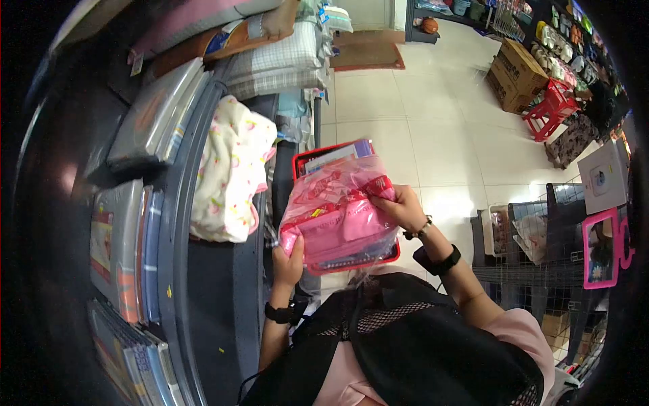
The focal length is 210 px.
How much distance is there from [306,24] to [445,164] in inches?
50.60

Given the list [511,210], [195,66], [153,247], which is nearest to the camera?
[153,247]

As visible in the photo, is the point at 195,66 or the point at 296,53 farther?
the point at 296,53

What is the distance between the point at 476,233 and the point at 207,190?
1481 millimetres

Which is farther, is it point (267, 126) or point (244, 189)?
point (267, 126)

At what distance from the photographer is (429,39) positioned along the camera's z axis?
1.60 meters

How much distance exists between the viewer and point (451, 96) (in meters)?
1.45

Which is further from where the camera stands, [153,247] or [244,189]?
[244,189]

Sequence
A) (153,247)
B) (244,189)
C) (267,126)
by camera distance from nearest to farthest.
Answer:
1. (153,247)
2. (244,189)
3. (267,126)

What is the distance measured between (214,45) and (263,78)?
33.0 centimetres

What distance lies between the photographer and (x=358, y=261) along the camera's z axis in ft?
2.25

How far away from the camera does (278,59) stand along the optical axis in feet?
1.90

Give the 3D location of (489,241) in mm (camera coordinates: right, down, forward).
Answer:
(960, 240, 938)

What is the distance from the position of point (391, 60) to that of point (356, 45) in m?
0.40

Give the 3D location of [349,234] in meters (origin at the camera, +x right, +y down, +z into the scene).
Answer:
(0.037, 0.055, 0.343)

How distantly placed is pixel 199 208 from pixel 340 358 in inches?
20.23

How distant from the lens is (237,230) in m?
0.53

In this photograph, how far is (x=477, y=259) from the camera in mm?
1064

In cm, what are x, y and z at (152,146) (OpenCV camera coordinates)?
(-30.6, -9.6, 25.9)

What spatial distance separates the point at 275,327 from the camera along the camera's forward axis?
13.33 inches

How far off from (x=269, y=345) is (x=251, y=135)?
56.1 centimetres

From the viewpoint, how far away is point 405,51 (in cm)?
164.9

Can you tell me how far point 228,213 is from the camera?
520 mm
